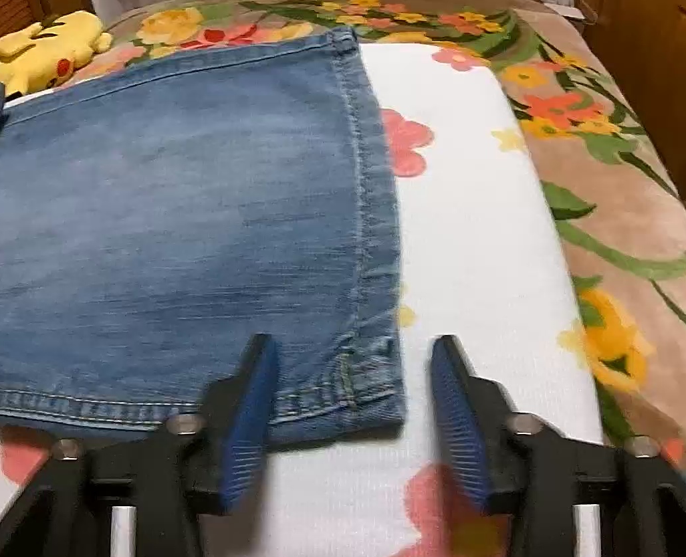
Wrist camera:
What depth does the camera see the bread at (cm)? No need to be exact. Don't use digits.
not in this picture
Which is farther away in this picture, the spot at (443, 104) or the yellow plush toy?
the yellow plush toy
